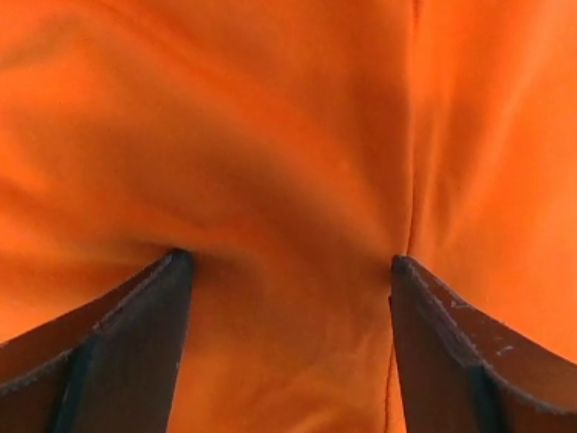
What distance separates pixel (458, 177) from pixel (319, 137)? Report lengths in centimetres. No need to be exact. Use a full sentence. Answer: Pixel (458, 177) and pixel (319, 137) sit about 4 cm from each other.
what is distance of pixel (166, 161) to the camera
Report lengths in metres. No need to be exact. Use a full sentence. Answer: In this image, the depth of pixel (166, 161) is roughly 0.14 m.
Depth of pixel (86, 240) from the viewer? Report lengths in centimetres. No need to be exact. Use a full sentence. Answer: Relative to the camera, pixel (86, 240) sits at a depth of 14 cm.
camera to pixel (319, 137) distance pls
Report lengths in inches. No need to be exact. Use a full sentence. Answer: The range from the camera to pixel (319, 137) is 6 in.
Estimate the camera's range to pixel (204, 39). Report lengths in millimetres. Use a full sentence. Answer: The camera sees pixel (204, 39) at a depth of 133 mm.
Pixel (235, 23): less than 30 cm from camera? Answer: yes
